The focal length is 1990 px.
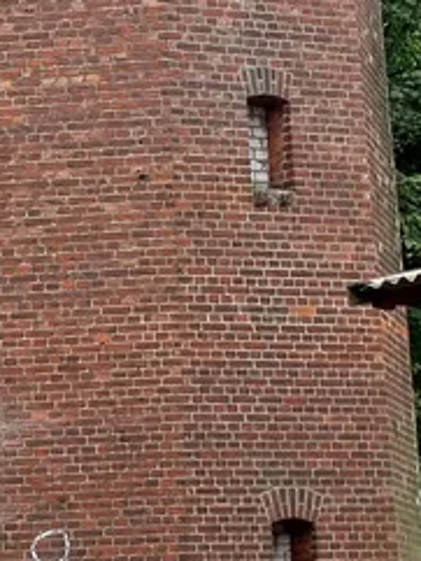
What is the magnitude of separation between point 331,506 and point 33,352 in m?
2.84

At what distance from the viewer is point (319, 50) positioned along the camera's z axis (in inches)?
707

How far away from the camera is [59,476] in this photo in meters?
16.5

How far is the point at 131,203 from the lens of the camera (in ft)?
55.4

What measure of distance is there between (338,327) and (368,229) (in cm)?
102

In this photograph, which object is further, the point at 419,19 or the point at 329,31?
the point at 419,19

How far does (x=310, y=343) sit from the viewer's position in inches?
676

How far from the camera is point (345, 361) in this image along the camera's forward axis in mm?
17285

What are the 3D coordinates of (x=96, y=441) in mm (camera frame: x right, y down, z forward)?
(-946, 1331, 16486)

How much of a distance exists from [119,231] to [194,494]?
231 centimetres

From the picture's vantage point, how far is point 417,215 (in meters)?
21.2

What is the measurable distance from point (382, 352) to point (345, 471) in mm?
1164

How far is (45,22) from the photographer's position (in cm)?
1737

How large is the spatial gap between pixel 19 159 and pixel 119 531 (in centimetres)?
332

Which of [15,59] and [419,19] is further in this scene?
[419,19]

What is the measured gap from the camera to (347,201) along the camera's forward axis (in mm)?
17735

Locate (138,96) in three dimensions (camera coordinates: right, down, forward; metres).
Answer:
(-0.62, -1.58, 17.08)

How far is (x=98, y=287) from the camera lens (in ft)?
55.1

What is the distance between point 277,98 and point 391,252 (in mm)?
1914

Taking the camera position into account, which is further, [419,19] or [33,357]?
[419,19]

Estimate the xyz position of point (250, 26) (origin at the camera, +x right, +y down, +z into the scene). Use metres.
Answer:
(0.35, -2.25, 17.61)
